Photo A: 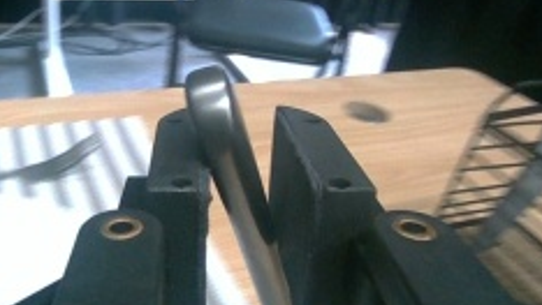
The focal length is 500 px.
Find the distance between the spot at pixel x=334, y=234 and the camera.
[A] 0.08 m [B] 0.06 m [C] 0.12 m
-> [A] 0.08 m
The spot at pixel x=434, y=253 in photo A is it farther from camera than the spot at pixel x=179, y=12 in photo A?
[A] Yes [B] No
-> [B] No
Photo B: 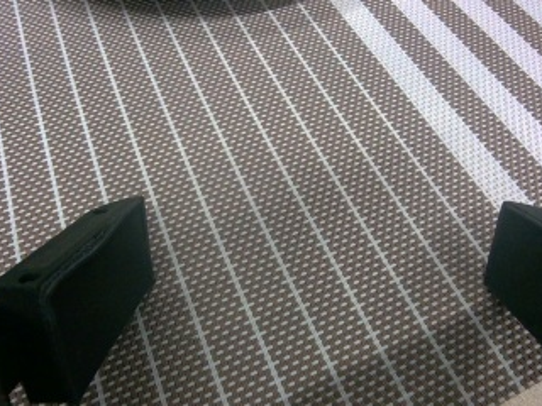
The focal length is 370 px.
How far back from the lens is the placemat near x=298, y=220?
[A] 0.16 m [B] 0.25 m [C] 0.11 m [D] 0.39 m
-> [C] 0.11 m
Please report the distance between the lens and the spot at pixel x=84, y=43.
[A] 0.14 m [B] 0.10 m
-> [A] 0.14 m
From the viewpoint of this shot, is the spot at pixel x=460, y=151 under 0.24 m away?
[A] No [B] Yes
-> [B] Yes
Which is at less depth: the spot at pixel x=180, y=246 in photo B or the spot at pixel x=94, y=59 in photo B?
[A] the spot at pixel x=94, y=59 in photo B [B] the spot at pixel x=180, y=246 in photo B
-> [B] the spot at pixel x=180, y=246 in photo B
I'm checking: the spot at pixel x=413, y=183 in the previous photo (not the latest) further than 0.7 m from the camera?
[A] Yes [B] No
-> [B] No
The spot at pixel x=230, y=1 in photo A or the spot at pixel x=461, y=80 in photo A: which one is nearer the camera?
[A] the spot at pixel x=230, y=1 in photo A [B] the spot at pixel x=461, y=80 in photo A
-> [B] the spot at pixel x=461, y=80 in photo A
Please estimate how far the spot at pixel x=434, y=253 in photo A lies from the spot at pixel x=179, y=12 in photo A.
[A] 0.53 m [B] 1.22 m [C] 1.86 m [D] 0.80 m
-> [B] 1.22 m
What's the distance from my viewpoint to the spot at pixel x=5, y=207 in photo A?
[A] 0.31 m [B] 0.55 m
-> [A] 0.31 m
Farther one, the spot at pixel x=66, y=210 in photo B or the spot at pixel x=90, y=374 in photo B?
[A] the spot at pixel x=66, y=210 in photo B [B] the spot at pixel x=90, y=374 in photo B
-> [A] the spot at pixel x=66, y=210 in photo B
